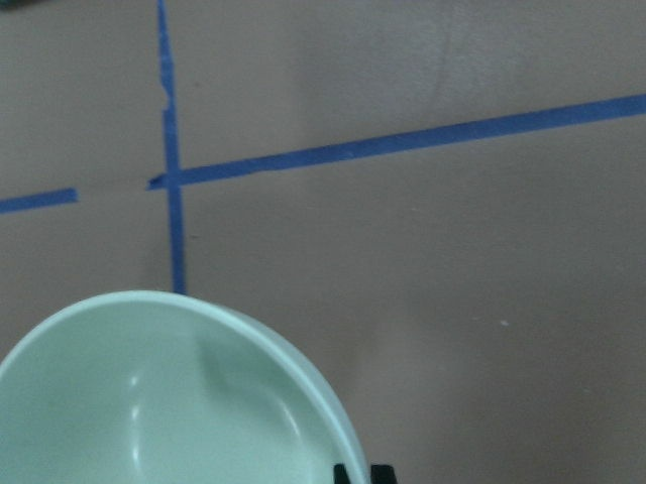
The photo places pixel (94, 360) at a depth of 19 centimeters.
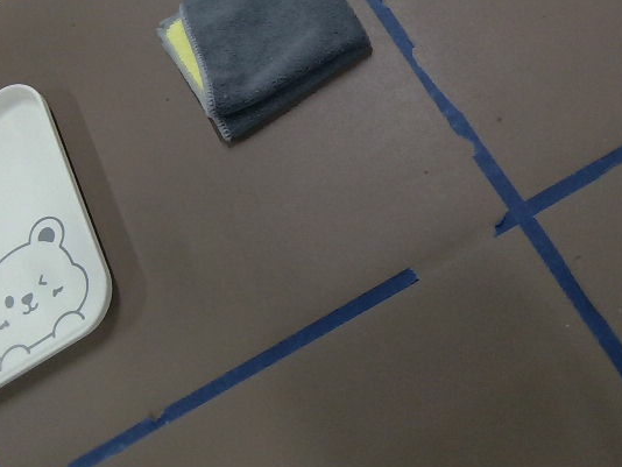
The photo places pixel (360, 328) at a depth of 33 centimeters.
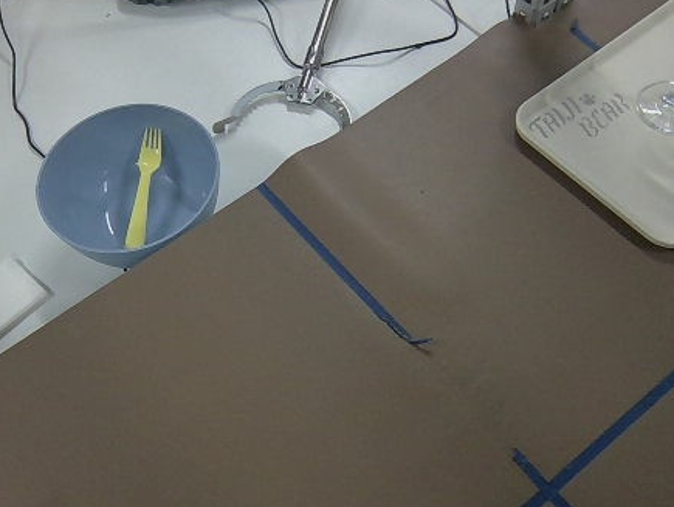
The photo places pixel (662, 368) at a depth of 63 centimeters.
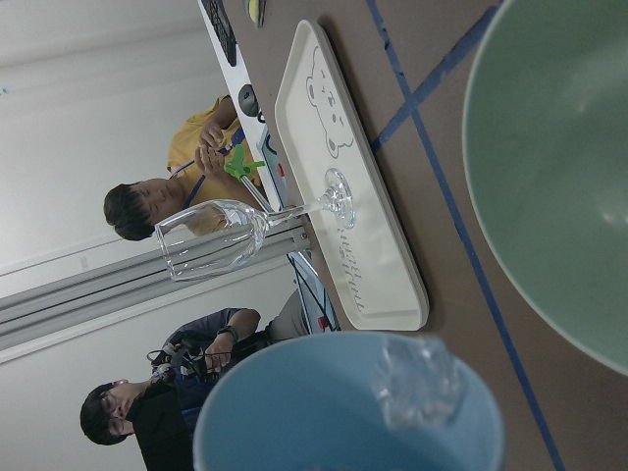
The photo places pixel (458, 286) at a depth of 34 centimeters.
